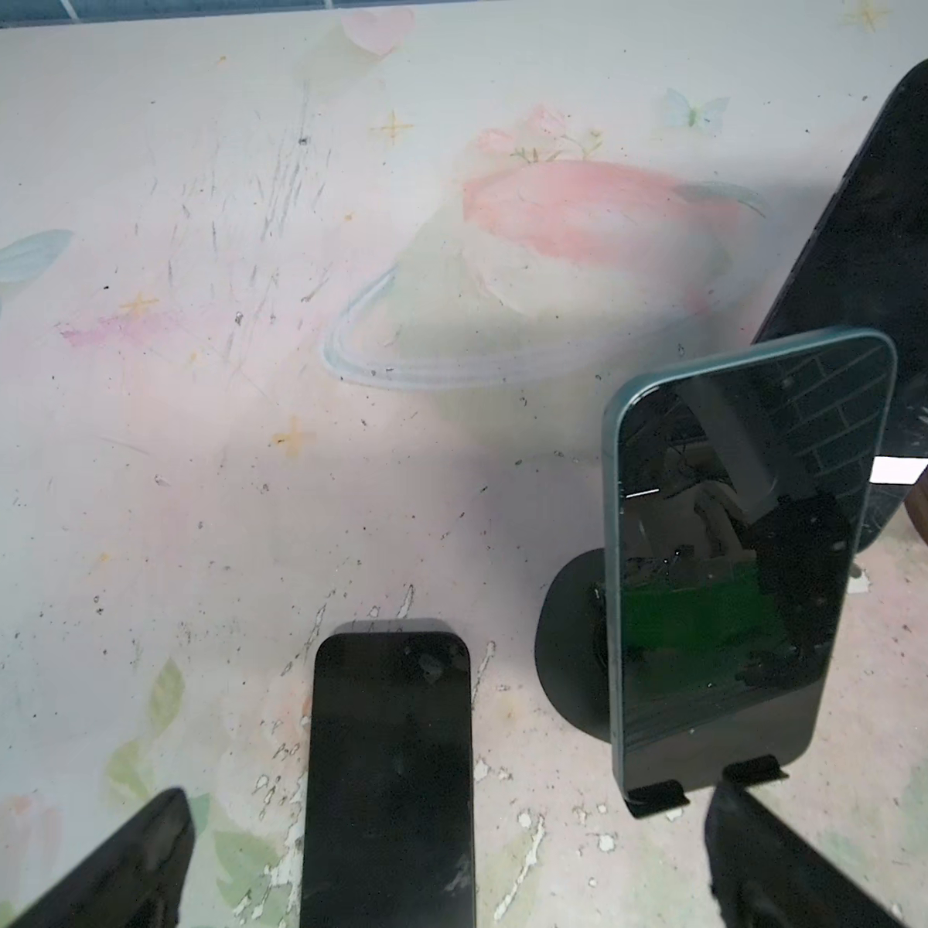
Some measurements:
(1) To help a person at the camera spot the teal-edged phone @ (742, 564), should I tell them it's left or right of the flat black phone @ (390, 765)?
Solution: Right.
(2) Which piece, right or left, would the teal-edged phone @ (742, 564) land in if the picture were sliced top to bottom at a point between the flat black phone @ (390, 765) and the teal-edged phone @ (742, 564)?
Solution: Right.
(3) With view-space z negative in front of the camera, would the flat black phone @ (390, 765) or the teal-edged phone @ (742, 564) have a z of smaller magnitude? Answer the flat black phone @ (390, 765) or the teal-edged phone @ (742, 564).
Solution: The teal-edged phone.
